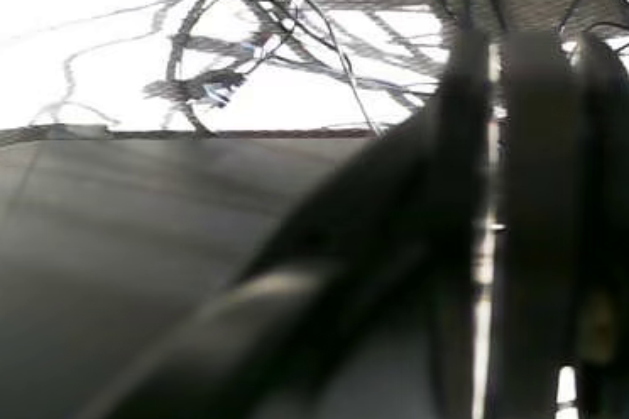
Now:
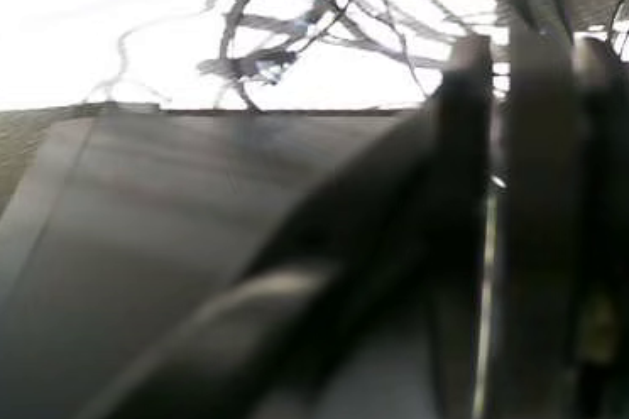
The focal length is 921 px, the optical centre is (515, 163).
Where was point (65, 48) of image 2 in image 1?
[10, 70]
